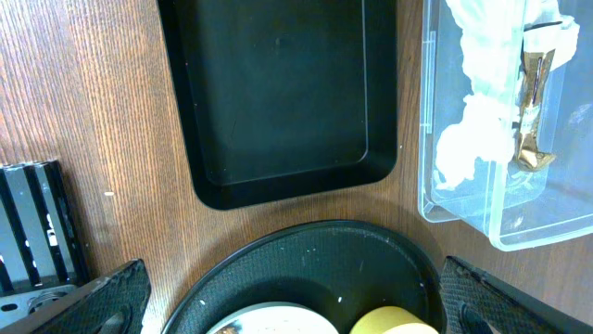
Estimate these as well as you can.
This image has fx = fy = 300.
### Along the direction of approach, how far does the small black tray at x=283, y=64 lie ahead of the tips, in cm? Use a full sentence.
In the gripper's forward direction, the gap from the tips to the small black tray at x=283, y=64 measures 22.2 cm.

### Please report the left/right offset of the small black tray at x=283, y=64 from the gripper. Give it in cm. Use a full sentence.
With respect to the gripper tips, the lateral displacement of the small black tray at x=283, y=64 is 1.4 cm to the left.

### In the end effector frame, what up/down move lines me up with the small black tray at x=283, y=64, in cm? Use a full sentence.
In the wrist view, the vertical jog that puts the tool tip in line with the small black tray at x=283, y=64 is 3.6 cm up.

